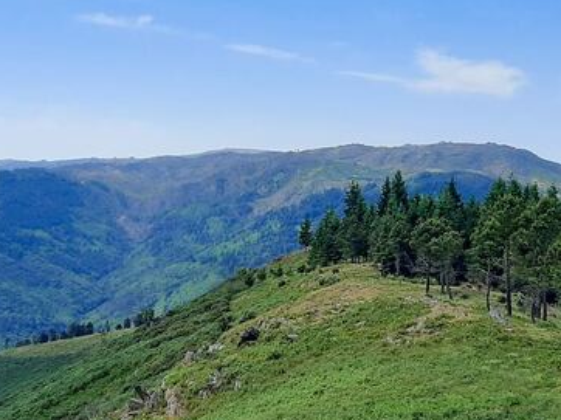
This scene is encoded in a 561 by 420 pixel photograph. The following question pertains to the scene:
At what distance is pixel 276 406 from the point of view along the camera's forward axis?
62061 millimetres

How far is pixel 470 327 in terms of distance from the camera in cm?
7277

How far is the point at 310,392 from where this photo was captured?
63815 millimetres

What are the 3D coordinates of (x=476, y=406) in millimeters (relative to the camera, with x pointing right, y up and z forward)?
(12691, -12795, 51904)

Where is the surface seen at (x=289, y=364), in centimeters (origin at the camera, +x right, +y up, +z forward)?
(47, -1562, 7695)

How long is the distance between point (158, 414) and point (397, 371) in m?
29.4

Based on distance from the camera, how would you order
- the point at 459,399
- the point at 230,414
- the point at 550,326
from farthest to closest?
the point at 550,326 → the point at 230,414 → the point at 459,399

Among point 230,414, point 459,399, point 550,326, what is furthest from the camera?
point 550,326

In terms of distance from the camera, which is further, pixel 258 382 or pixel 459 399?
pixel 258 382

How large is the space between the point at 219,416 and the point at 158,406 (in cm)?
1707

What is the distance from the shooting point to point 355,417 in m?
53.5

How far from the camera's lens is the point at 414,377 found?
61.4 meters

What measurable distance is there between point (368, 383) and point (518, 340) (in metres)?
15.9

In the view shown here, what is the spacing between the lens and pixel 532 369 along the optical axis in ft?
200

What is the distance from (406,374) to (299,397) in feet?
29.6

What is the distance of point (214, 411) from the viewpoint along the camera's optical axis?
71538 millimetres

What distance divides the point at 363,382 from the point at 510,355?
1250cm

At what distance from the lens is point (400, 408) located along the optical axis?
5390cm

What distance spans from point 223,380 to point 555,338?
3249cm

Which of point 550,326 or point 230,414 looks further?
point 550,326

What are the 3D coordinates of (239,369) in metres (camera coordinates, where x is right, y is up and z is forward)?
(-4.78, -16.83, 79.62)

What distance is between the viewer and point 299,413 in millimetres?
57543
